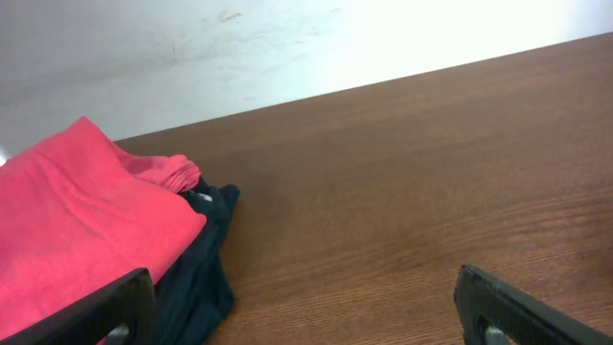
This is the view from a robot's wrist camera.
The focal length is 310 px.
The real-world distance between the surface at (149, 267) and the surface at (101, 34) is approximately 48.4cm.
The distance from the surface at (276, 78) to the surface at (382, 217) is 37.0cm.
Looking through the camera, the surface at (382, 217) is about 32.8cm away.
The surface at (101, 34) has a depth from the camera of 51.1cm.
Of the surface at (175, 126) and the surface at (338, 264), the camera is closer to the surface at (338, 264).
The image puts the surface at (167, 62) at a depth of 54.8cm.
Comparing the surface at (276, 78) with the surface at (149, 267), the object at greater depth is the surface at (276, 78).
